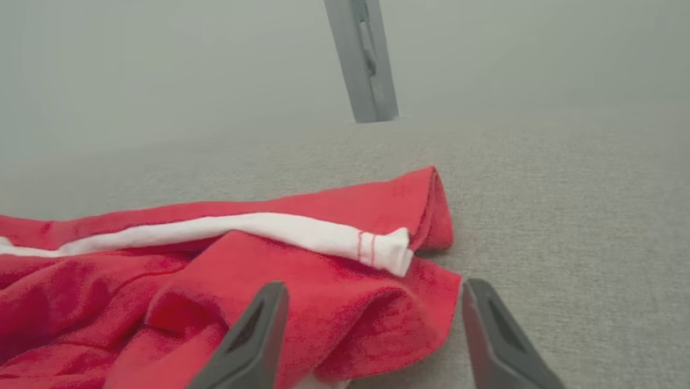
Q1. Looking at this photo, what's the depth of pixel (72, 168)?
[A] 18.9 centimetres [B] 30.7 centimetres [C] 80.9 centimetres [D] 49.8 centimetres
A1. [D] 49.8 centimetres

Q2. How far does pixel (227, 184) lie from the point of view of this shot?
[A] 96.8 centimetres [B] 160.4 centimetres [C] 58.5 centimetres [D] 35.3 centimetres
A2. [D] 35.3 centimetres

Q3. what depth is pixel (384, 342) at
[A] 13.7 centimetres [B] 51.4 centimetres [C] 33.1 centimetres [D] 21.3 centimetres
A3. [A] 13.7 centimetres

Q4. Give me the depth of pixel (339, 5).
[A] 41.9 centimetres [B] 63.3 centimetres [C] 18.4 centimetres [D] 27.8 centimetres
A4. [B] 63.3 centimetres

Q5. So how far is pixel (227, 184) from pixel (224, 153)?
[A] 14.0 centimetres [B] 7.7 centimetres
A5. [B] 7.7 centimetres

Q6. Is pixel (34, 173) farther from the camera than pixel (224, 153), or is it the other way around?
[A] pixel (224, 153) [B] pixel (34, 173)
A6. [B] pixel (34, 173)

